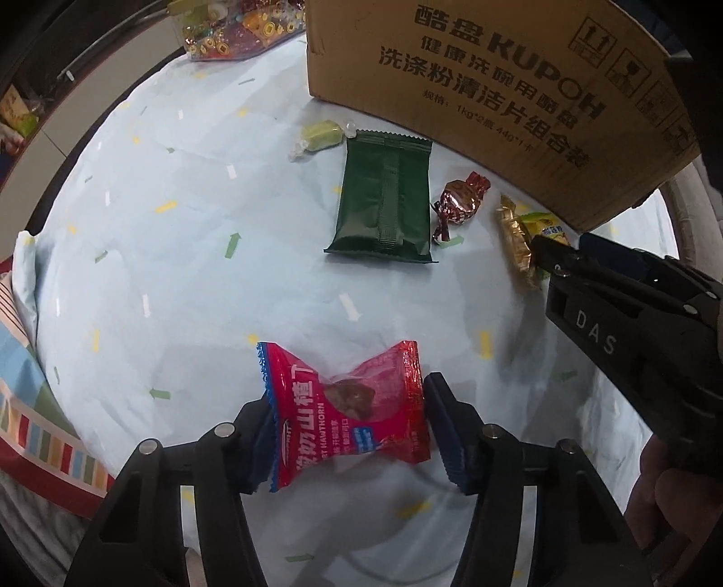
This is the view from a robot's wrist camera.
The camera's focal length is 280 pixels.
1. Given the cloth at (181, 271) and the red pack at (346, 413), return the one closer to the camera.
red pack
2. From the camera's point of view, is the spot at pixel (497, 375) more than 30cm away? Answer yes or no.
no
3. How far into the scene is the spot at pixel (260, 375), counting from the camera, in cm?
12.0
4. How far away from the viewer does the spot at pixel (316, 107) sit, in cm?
16.0
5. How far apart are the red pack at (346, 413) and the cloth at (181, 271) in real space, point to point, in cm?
11.3
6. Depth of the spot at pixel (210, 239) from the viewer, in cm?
13.3
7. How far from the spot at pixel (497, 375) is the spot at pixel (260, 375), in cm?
11.6
